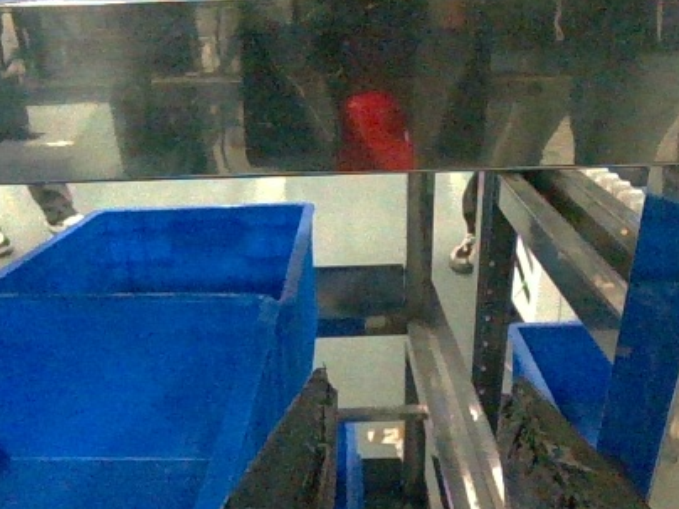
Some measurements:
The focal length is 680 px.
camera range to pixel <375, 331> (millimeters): 1018
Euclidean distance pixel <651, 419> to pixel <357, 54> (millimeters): 132
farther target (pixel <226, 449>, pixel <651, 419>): pixel <226, 449>
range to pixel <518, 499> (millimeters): 90
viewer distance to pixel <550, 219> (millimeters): 698
